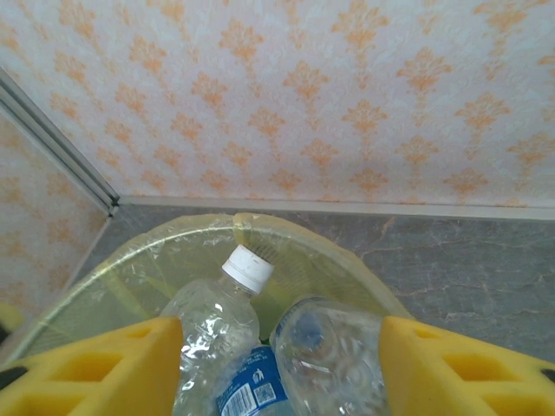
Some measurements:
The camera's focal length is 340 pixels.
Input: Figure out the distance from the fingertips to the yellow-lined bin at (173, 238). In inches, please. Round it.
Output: 7
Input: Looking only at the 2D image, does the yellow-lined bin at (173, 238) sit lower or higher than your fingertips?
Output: higher
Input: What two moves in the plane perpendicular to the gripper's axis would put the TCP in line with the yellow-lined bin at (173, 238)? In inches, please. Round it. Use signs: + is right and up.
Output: [-3, -2]
